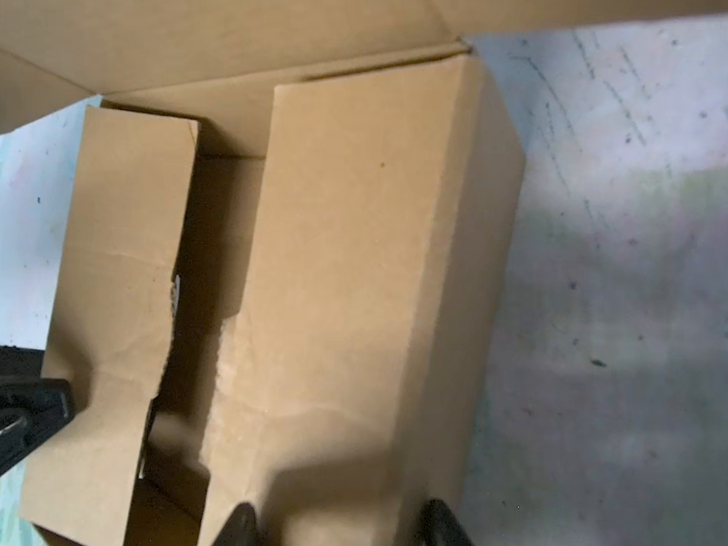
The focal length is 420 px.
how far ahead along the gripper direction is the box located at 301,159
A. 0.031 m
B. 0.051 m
A.
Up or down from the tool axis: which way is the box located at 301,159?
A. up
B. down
A.
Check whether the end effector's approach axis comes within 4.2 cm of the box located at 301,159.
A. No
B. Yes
A.
